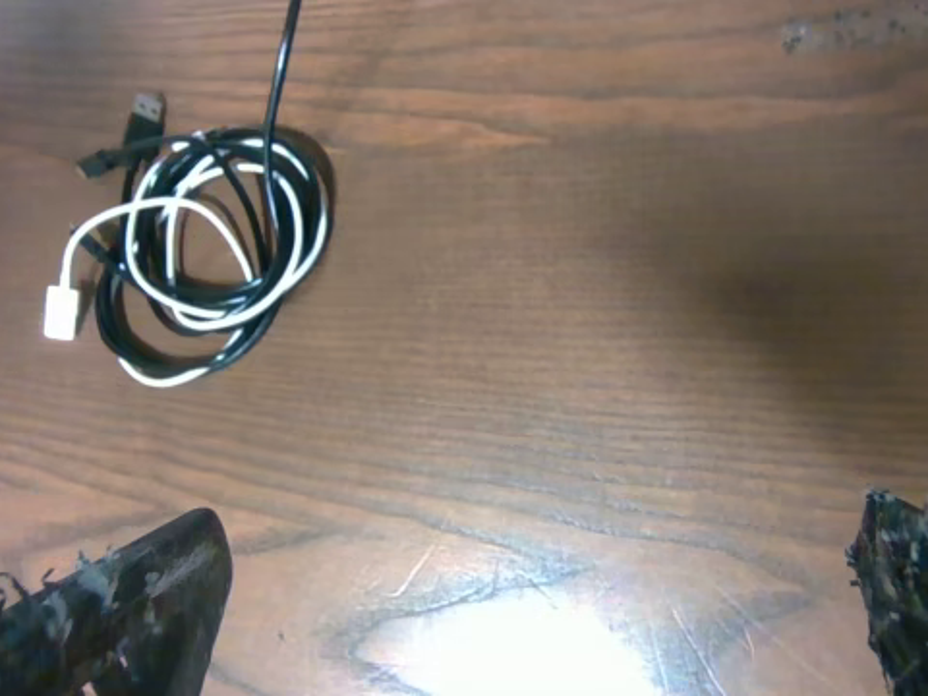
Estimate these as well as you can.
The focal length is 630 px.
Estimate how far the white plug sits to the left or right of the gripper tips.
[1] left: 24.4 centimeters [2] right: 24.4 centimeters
[1]
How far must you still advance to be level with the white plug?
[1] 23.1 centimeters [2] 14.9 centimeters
[1]
